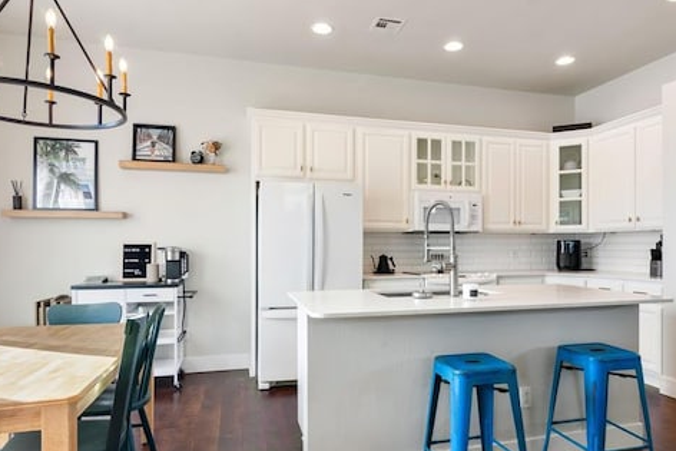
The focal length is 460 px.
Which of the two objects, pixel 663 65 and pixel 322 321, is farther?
pixel 663 65

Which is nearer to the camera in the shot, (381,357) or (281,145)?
(381,357)

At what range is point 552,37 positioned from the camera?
12.7 ft

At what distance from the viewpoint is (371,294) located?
2.64 meters

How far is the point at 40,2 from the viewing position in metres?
3.62

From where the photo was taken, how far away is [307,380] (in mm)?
2197

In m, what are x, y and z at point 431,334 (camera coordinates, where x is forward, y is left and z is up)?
(2.34, -0.49, -0.57)

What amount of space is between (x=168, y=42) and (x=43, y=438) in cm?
366

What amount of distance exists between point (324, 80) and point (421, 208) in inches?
64.9

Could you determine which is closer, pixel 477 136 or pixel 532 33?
pixel 532 33

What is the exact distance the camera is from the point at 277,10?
358 cm

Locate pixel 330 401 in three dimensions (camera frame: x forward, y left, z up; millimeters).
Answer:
(2199, 34, -859)

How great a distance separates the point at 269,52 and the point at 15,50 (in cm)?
214

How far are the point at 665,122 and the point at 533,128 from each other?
5.86ft

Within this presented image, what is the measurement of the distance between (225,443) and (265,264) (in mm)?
1505

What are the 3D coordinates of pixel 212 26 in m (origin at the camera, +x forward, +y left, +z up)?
(3.89, 1.01, 1.62)

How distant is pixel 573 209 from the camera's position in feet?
15.7

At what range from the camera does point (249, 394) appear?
146 inches

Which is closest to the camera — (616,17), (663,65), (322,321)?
(322,321)

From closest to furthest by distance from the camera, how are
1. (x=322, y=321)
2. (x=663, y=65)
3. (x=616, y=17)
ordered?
(x=322, y=321)
(x=616, y=17)
(x=663, y=65)

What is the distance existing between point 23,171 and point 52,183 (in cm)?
25

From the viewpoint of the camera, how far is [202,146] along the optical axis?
444 centimetres

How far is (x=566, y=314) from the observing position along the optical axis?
8.24 feet
